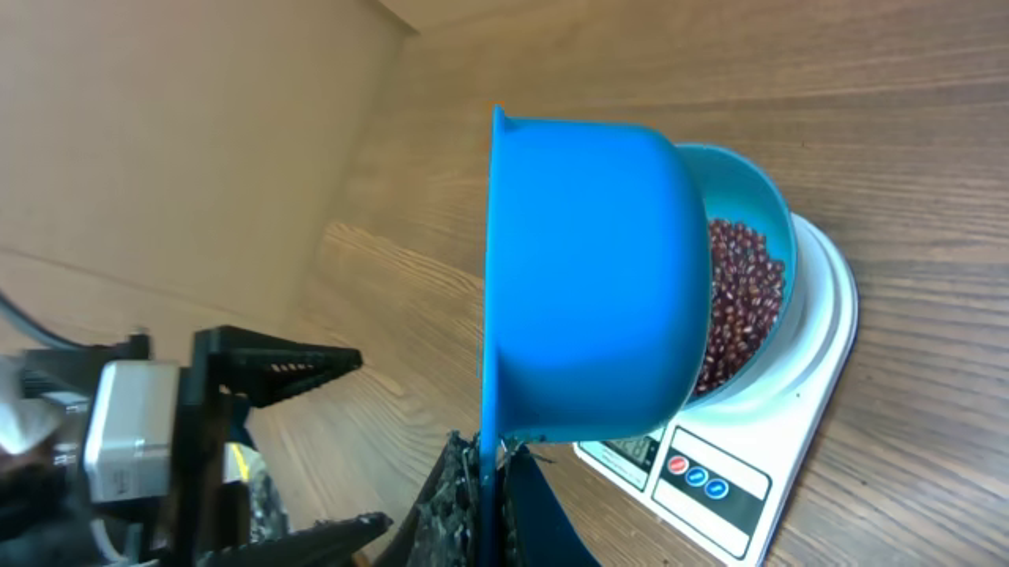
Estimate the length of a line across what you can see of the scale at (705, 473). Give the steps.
True size ≈ 18.5 cm
Opposite edges: (657, 514), (856, 304)
Size in pixels = √((856 - 657)² + (514 - 304)²) = 289 px
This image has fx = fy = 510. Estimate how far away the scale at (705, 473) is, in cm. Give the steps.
Depth = focal length × true size / size in pixels = 510 × 18.5 / 289 = 32.6 cm
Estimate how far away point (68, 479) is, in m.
0.23
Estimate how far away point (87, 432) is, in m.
0.18
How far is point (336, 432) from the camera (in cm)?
71.1
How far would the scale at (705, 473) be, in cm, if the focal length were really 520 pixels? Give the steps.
Depth = focal length × true size / size in pixels = 520 × 18.5 / 289 = 33.3 cm
